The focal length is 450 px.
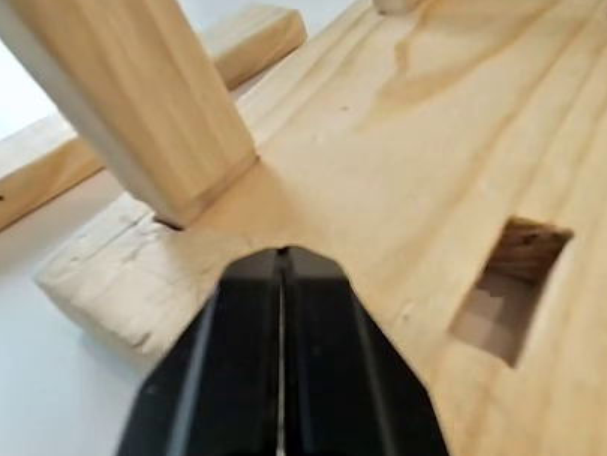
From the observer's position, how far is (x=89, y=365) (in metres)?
0.134

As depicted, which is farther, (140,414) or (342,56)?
(342,56)

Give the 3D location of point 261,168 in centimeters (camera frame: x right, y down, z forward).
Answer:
(-1.3, -1.8, 14.1)

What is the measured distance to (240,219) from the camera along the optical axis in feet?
0.417

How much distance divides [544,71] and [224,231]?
0.372 ft

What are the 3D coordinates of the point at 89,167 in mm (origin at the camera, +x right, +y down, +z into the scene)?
(-100, -28, 207)

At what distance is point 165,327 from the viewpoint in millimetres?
107

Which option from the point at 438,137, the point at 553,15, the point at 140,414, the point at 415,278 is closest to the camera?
the point at 140,414

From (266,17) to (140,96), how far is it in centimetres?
15.8

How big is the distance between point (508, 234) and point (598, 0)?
11.8cm

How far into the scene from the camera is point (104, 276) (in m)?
0.123

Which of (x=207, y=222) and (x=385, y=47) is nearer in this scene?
(x=207, y=222)

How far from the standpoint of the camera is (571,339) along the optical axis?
9.5cm

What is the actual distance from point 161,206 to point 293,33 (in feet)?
0.528

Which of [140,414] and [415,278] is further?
[415,278]

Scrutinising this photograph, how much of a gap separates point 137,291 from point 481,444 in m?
0.086

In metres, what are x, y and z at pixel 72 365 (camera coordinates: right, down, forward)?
(-0.072, 0.043, 0.135)

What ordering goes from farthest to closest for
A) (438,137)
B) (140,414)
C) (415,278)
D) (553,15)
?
(553,15) > (438,137) > (415,278) > (140,414)

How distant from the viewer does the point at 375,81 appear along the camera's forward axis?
16.3 cm

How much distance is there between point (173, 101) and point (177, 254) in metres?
0.042

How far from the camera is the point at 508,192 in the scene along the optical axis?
4.75 inches

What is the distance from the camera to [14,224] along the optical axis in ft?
0.636

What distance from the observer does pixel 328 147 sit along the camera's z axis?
0.142m
